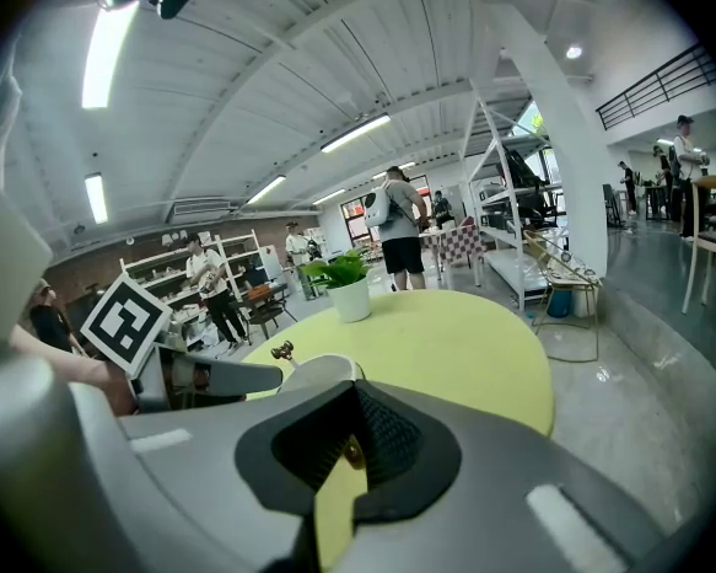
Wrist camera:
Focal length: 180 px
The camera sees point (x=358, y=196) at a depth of fifteen feet.
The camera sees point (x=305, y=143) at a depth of nine feet.
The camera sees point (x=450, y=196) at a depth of thirteen feet.
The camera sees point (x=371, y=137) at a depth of ten feet.
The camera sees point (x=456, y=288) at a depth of seven feet.
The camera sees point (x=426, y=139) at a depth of eleven feet.
